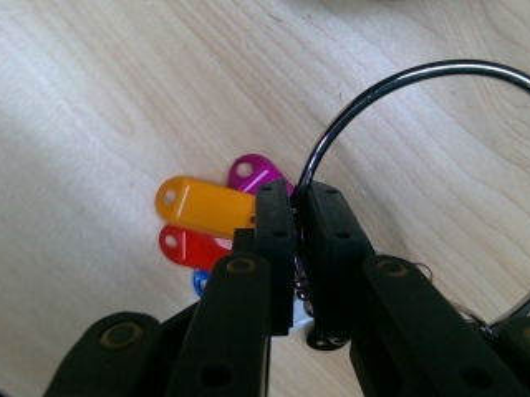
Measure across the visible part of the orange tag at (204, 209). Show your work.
Real size: about 2.0 cm
Edges: (199, 231), (211, 184)
Size in the image = sqrt((211 - 199)^2 + (231 - 184)^2) = 49 px
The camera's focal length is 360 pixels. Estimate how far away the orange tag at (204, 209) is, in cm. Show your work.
Depth = focal length * real size / size in the image = 360 * 2.0 / 49 = 14.7 cm
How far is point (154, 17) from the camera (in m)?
0.144
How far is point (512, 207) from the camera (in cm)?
19.1
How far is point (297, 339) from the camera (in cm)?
19.1
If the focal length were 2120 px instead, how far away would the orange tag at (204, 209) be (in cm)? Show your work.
Depth = focal length * real size / size in the image = 2120 * 2.0 / 49 = 86.5 cm
